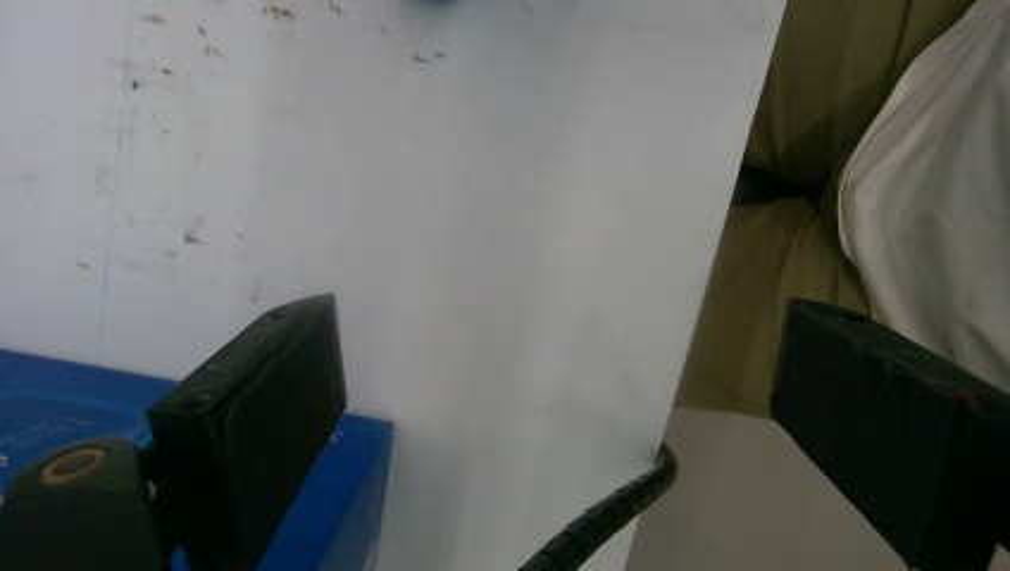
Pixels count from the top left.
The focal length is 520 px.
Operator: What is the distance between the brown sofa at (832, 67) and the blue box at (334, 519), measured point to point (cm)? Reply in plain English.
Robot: The real-world distance between the brown sofa at (832, 67) and the blue box at (334, 519) is approximately 39.6 centimetres.
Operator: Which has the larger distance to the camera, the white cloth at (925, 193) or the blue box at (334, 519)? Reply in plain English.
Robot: Of the white cloth at (925, 193) and the blue box at (334, 519), the one with the larger depth is the white cloth.
